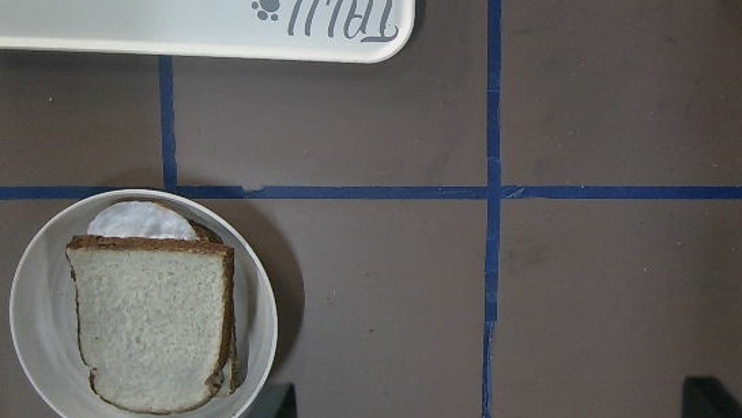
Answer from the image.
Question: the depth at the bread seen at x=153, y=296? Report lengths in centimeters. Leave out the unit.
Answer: 44.8

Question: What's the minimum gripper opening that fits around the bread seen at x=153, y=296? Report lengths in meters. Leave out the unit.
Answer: 0.109

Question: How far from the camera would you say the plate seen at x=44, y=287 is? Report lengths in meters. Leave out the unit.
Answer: 0.481

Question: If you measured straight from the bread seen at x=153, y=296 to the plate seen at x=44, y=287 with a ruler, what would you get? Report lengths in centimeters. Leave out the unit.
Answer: 10.5

